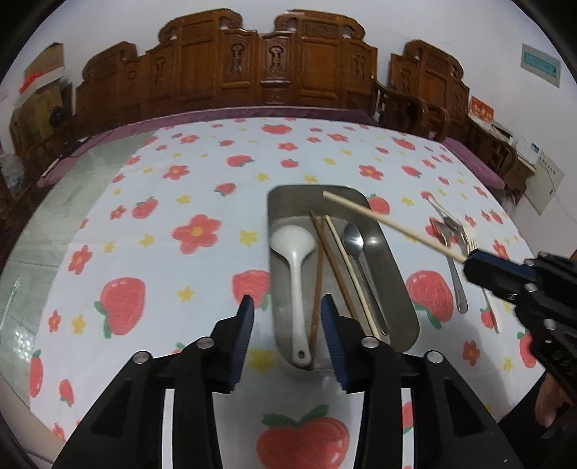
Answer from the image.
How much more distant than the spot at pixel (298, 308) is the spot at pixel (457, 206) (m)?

Looks like 0.154 m.

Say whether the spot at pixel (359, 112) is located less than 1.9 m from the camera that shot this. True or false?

true

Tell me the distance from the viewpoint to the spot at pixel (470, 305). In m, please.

I'd estimate 0.223 m.

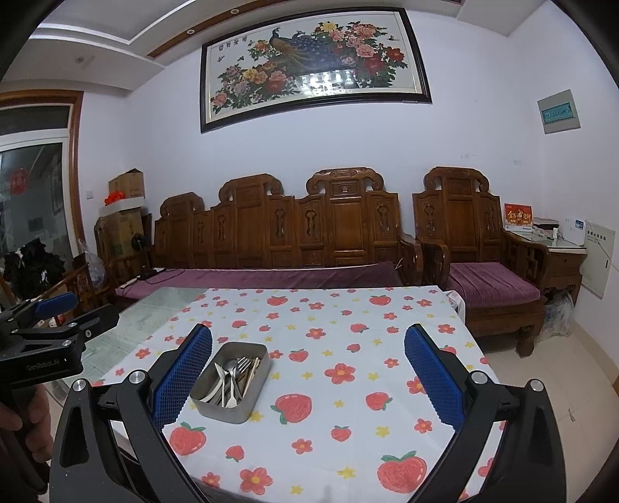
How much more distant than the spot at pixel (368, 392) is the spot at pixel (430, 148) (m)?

Looks like 0.922 m.

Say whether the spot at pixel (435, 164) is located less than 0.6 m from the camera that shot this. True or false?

false

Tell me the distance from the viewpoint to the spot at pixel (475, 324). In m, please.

I'd estimate 0.883 m.

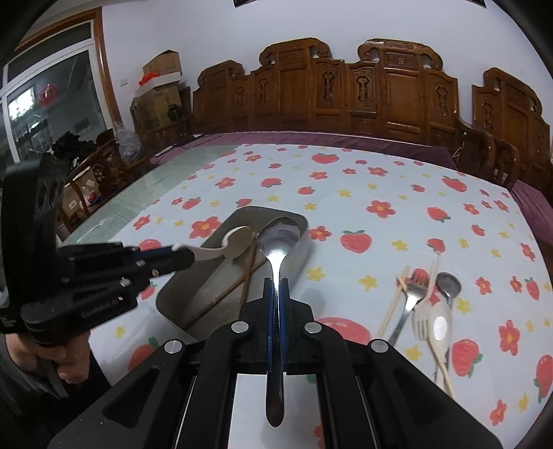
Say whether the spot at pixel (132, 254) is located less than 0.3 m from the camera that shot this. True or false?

true

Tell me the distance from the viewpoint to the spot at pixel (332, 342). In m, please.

I'd estimate 0.070 m.

